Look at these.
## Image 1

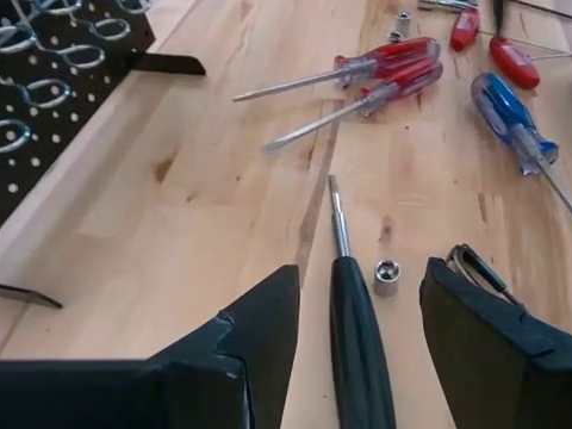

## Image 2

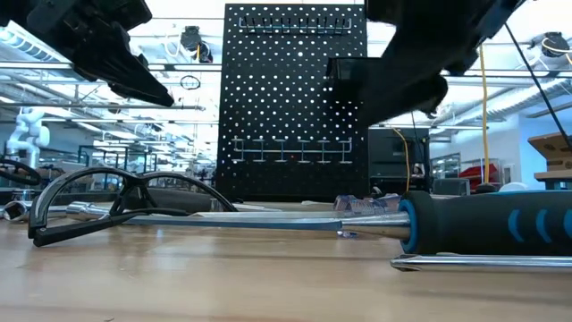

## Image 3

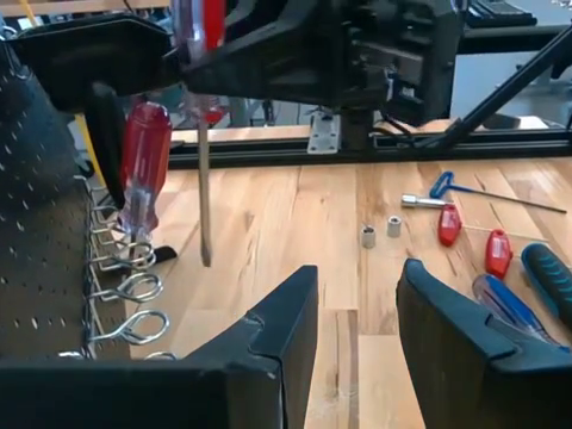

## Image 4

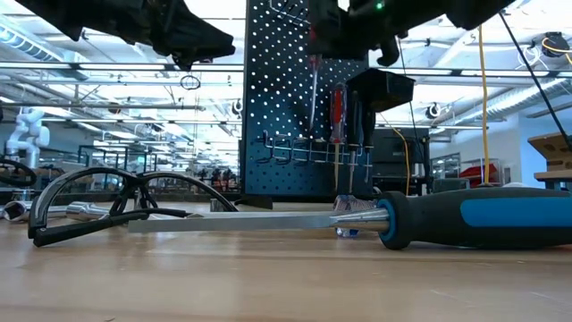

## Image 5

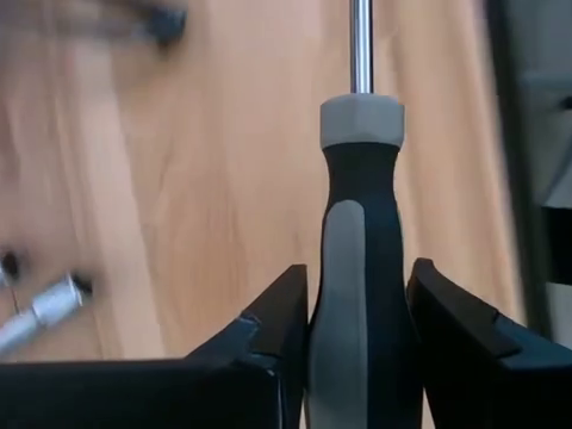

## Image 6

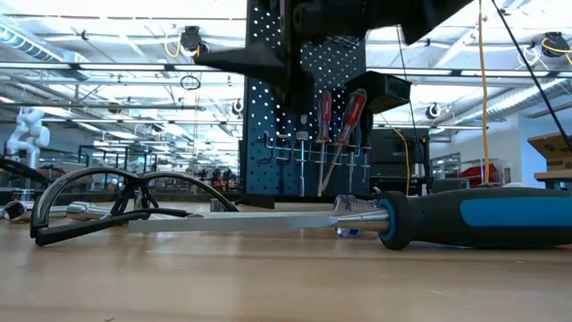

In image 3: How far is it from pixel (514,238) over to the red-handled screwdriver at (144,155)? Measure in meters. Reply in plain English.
Close to 0.406 m.

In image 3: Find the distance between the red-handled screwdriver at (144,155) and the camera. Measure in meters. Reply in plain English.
It's 0.266 m away.

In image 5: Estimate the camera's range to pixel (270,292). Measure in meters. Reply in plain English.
0.086 m.

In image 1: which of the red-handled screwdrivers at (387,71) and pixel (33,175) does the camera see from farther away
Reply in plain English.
That would be the red-handled screwdrivers at (387,71).

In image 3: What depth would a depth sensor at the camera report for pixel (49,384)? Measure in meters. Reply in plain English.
Pixel (49,384) sits about 0.037 m away.

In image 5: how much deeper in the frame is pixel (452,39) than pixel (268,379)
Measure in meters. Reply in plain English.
Around 0.136 m, I think.

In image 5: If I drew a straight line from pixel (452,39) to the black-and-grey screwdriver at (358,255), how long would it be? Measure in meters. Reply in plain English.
Roughly 0.160 m in a straight line.

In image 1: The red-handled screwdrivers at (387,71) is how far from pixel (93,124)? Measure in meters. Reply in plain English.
It comes to 0.280 m.

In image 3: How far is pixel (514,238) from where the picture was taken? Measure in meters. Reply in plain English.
Roughly 0.432 m.

